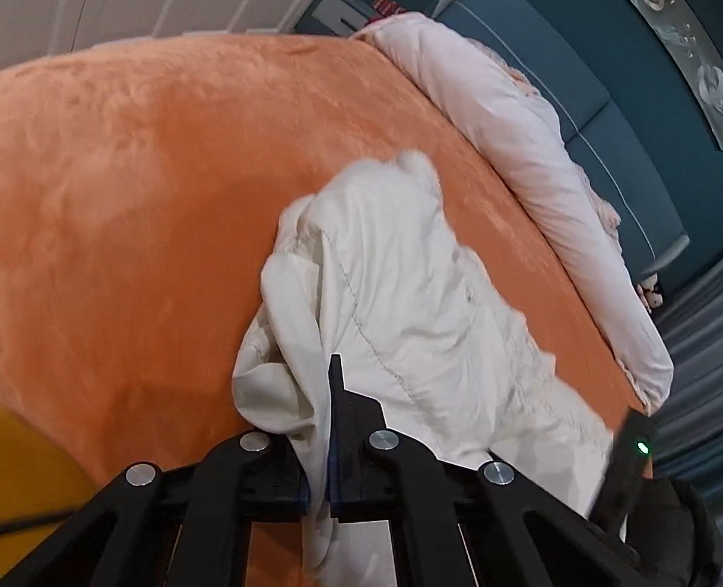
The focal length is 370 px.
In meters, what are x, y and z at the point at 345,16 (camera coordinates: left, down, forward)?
(0.039, -1.332, 1.408)

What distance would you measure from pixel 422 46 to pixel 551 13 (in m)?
1.11

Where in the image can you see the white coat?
(416, 306)

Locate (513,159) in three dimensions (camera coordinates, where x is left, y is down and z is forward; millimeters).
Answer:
(-432, -365, 918)

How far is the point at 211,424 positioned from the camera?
0.19m

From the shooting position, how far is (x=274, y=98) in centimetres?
40.4

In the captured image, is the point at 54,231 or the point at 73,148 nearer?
the point at 54,231

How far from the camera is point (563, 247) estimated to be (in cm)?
95.1

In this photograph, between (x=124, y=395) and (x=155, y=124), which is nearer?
(x=124, y=395)

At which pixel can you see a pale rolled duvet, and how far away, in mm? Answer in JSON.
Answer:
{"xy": [517, 146], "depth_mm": 899}

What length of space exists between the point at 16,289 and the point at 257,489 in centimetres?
18.5

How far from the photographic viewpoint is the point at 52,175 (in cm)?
17.4

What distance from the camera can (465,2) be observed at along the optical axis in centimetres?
130.0

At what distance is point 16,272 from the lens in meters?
0.14

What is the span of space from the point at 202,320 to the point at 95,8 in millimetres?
1014

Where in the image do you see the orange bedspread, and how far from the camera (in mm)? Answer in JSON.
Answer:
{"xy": [95, 211], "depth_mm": 189}

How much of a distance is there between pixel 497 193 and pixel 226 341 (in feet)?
2.73

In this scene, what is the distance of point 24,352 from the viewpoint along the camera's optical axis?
127 mm

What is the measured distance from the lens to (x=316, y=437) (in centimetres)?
8.5

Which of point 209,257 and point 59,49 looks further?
point 59,49
